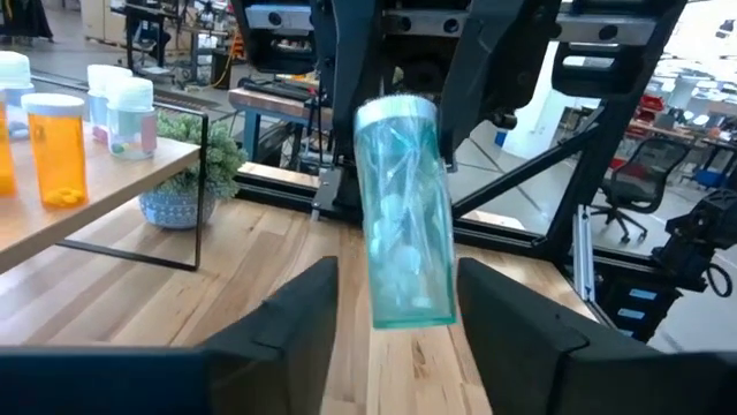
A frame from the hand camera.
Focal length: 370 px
Current distance from fingertips to the light blue translucent pill bottle at column 402, row 213 in inches? Answer in a sentence.
The separation between the fingertips and the light blue translucent pill bottle at column 402, row 213 measures 0.8 inches.
